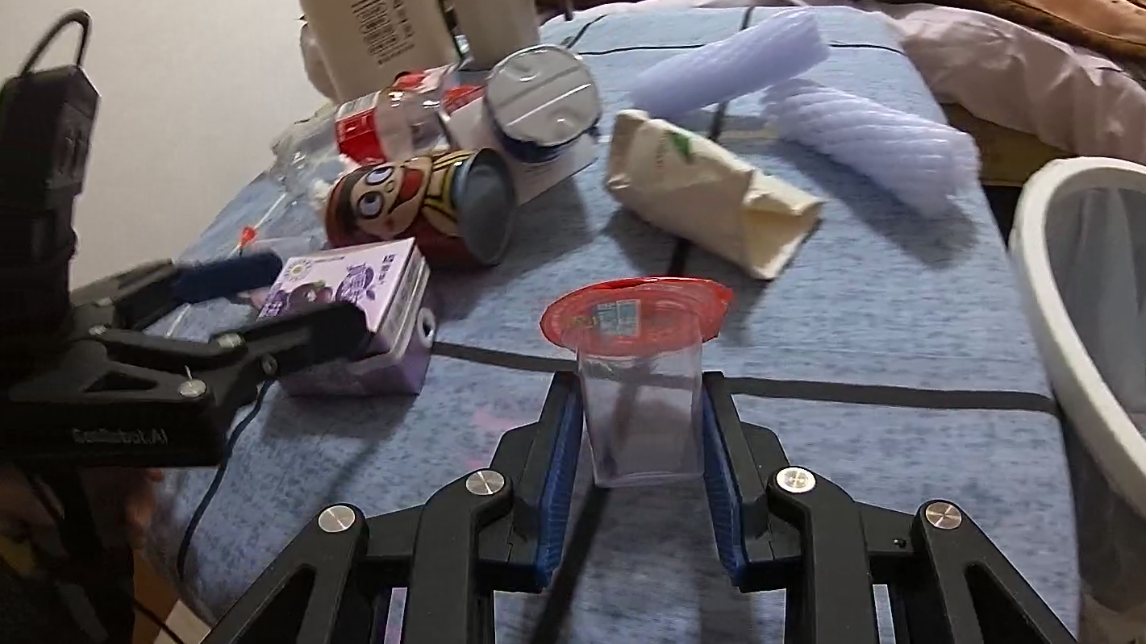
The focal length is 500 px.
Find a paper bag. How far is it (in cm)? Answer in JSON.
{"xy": [670, 175], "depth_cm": 17.9}
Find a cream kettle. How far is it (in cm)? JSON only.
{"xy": [370, 1], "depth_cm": 37.1}
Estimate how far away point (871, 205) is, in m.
0.200
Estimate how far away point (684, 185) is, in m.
0.174
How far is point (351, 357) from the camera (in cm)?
14.8
